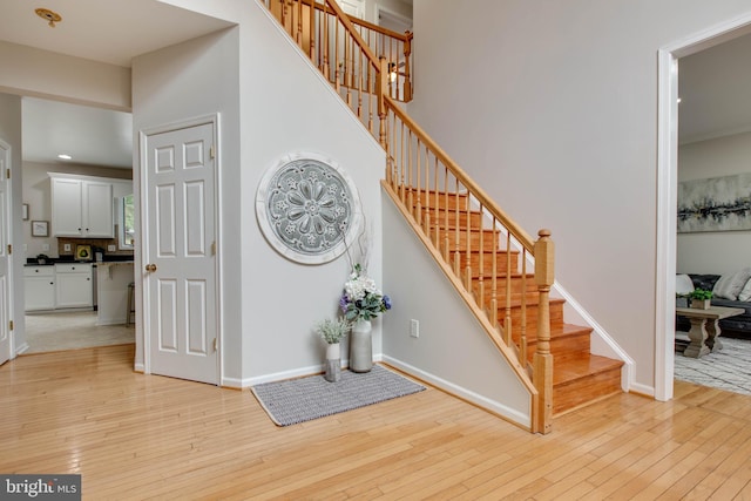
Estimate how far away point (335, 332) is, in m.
3.090
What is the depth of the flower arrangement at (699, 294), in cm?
389.7
